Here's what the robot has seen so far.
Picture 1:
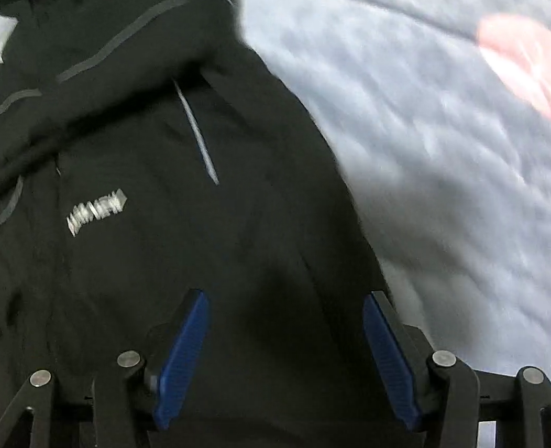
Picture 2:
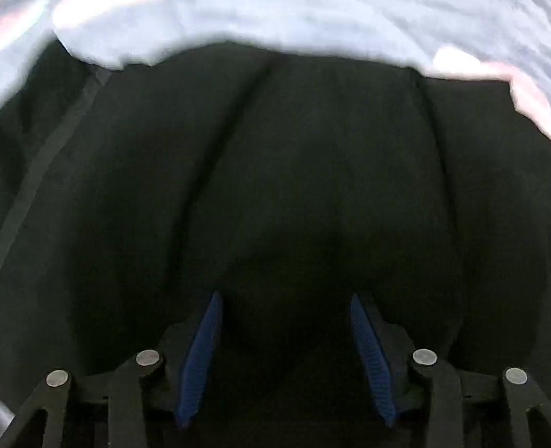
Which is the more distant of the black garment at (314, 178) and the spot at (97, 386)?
black garment at (314, 178)
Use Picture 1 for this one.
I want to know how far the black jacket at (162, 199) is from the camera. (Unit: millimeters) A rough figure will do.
214
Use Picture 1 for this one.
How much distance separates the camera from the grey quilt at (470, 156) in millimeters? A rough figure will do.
194
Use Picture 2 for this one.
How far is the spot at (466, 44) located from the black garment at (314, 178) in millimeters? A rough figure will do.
256
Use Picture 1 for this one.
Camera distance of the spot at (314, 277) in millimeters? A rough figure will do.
184
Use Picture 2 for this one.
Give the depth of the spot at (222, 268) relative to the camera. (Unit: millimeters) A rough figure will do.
115
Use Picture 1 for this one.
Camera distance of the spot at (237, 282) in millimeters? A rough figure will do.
190
